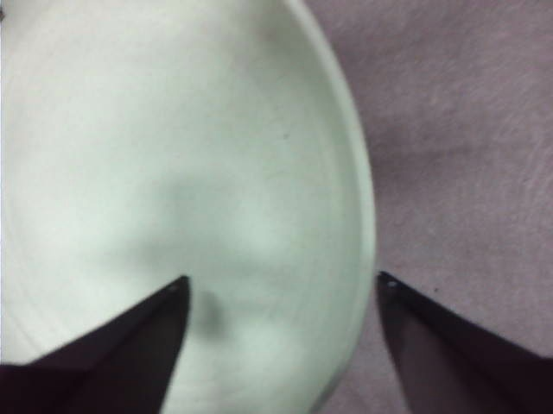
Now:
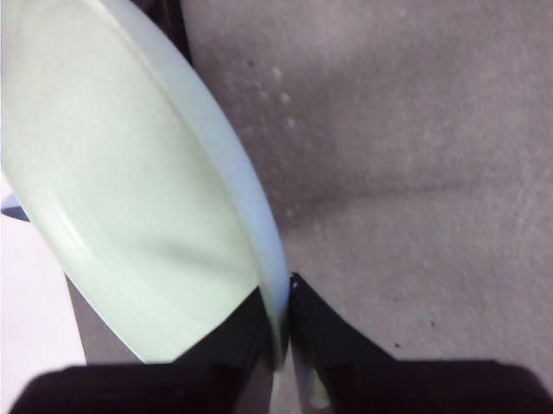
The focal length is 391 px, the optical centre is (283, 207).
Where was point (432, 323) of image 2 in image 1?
[436, 289]
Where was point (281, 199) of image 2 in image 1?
hidden
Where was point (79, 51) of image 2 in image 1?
out of view
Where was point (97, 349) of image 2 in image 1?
hidden
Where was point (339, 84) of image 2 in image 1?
[343, 47]
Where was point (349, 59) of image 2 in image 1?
[354, 20]
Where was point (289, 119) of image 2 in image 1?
hidden
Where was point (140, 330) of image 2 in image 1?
moved
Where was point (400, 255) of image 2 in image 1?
[405, 223]
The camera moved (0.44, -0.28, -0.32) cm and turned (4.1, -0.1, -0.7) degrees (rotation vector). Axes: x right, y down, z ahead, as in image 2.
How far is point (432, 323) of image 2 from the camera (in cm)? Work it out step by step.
Match in image 1: (436, 289)
Lens distortion: small
Corrected for the turn = (436, 289) rotated by (-4.1, 0.1, 0.7) degrees = (438, 321)
Disparity in x = 438 - 432 = 6 px, too small to triangulate
Estimated depth: about 33.7 cm
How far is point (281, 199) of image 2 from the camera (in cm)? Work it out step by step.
Match in image 1: hidden, so can't triangulate
Estimated depth: about 40.4 cm
